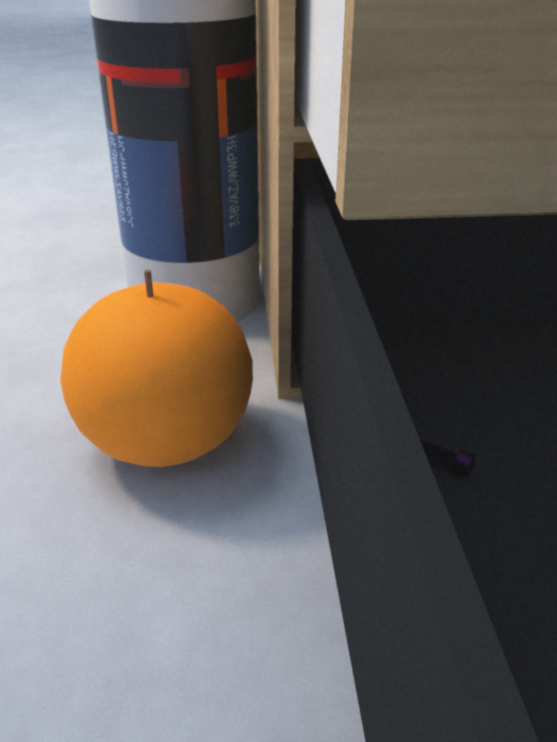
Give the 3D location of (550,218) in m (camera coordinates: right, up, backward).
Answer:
(0.132, 0.074, -0.334)

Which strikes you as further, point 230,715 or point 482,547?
point 482,547

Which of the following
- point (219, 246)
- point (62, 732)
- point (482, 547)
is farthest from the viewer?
point (219, 246)

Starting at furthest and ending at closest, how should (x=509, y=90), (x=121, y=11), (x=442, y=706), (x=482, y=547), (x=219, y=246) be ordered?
(x=219, y=246) > (x=121, y=11) > (x=482, y=547) > (x=509, y=90) > (x=442, y=706)

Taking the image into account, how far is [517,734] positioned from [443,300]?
280mm

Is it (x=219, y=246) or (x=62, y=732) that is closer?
(x=62, y=732)

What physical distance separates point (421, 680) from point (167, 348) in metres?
0.149

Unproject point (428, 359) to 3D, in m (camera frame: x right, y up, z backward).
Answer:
(0.073, 0.006, -0.334)

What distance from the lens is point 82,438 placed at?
11.66 inches

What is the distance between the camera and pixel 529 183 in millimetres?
171

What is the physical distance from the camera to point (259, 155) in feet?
1.318

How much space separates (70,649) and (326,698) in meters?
0.079

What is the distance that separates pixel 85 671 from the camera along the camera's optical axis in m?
0.205

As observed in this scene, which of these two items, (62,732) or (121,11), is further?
(121,11)

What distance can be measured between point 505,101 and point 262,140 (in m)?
0.223

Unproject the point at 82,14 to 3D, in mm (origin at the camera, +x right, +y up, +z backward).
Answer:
(-452, 821, -1590)

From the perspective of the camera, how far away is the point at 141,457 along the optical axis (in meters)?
0.255

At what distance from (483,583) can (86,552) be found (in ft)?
0.443

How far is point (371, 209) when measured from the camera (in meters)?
0.171

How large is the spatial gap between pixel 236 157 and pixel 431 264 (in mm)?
109

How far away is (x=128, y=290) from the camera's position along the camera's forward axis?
264mm

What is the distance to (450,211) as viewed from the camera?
0.173 meters

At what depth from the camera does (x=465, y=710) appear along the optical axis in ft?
0.320
